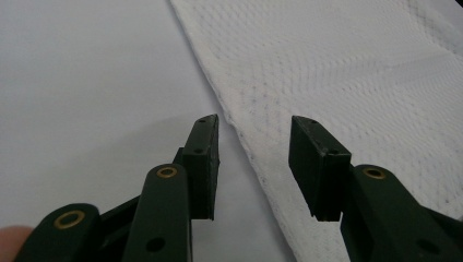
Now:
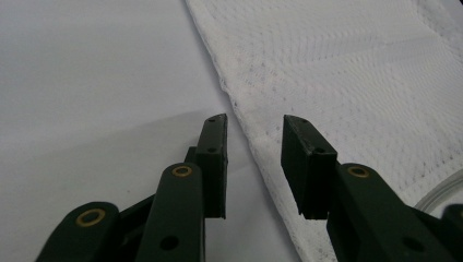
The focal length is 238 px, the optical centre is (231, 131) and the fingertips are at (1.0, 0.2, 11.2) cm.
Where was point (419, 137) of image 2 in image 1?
[438, 159]
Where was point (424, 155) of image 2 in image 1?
[445, 179]
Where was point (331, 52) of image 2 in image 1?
[333, 80]
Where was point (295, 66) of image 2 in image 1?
[297, 94]
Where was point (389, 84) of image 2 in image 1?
[398, 107]
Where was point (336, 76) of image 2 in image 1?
[340, 103]
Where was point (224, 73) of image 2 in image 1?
[228, 107]
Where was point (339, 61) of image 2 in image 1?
[342, 88]
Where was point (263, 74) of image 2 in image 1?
[266, 104]
